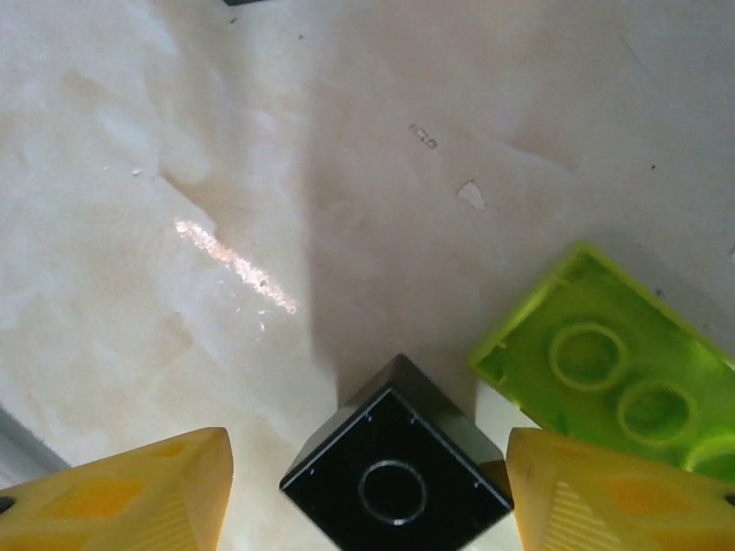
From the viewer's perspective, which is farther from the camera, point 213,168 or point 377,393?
point 213,168

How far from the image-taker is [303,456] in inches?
3.58

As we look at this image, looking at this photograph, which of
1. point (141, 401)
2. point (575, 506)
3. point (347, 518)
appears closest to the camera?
point (575, 506)

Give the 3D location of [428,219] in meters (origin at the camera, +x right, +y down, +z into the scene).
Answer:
(0.013, -0.013, 0.098)

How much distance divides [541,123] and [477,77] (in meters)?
0.016

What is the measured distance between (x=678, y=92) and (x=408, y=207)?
0.056 metres

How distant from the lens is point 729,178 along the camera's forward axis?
87 mm

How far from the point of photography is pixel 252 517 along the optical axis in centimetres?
11.5

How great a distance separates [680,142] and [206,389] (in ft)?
0.387

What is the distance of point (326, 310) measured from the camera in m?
0.105

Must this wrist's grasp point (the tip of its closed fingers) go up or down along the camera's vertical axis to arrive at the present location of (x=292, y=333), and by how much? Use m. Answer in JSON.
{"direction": "up", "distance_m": 0.023}

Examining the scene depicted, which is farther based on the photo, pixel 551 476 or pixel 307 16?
pixel 307 16

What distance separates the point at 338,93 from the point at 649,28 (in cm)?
6.2

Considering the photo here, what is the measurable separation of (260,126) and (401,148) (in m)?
0.033

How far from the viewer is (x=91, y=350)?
0.387ft

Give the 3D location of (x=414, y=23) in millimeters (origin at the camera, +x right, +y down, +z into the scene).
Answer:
(10, -54, 93)

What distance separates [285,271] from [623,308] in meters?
0.070

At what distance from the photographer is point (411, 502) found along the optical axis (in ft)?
0.278

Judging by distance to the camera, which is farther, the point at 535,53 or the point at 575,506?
the point at 535,53

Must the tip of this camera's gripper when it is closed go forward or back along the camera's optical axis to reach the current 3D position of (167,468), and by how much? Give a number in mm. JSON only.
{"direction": "back", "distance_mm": 22}

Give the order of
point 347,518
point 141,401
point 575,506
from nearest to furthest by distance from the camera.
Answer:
point 575,506, point 347,518, point 141,401

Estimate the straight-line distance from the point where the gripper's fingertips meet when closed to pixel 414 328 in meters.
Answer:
0.028

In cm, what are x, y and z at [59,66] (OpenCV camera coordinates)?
(-7.5, -5.2, 10.9)

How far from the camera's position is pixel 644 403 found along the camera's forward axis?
0.276 ft

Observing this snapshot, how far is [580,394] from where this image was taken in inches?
3.41

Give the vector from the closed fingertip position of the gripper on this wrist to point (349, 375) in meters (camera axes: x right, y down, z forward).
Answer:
(-0.005, -0.013, 0.012)

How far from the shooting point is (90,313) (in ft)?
0.383
